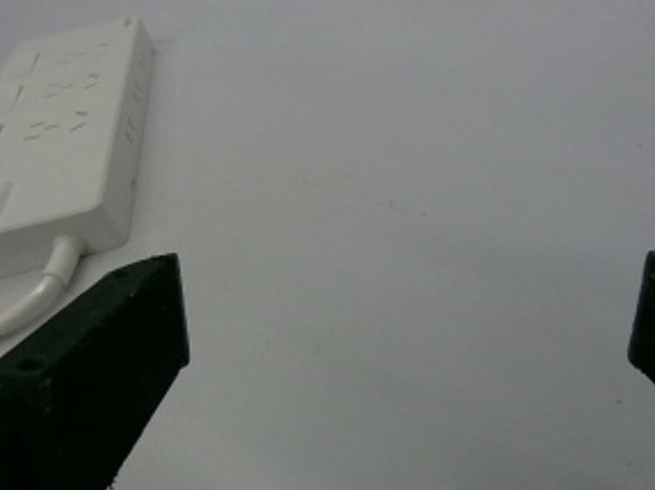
> Find the distance between the surface at (x=279, y=427) and the camera.
(1) 29.1 cm
(2) 15.7 cm
2
> Give the depth of the strip @ (x=42, y=149) relative to the camera.
(1) 35.5 cm
(2) 49.9 cm
(3) 25.2 cm
(4) 70.2 cm
3
> Need to know if the surface at (x=523, y=308) is further from the camera than the surface at (x=521, y=115).
(1) Yes
(2) No
2
> Is distance camera to the surface at (x=409, y=386) smaller than 30 cm?
(1) No
(2) Yes
2
> I want to know how far the surface at (x=619, y=142) is from the camera.
(1) 94.3 cm
(2) 21.7 cm
(3) 45.3 cm
(4) 10.4 cm
2
> Between the surface at (x=279, y=427) and the surface at (x=409, y=386), how far is it?
(1) 6.4 cm
(2) 4.3 cm
(3) 9.4 cm
2
> I want to know how far the surface at (x=619, y=142) is from the strip @ (x=42, y=149).
(1) 152.6 cm
(2) 86.3 cm
(3) 48.8 cm
(4) 27.6 cm
4
> At what distance from the camera does the surface at (x=302, y=393) appear?
(1) 6.7 cm
(2) 4.3 cm
(3) 10.4 cm
(4) 16.3 cm
4
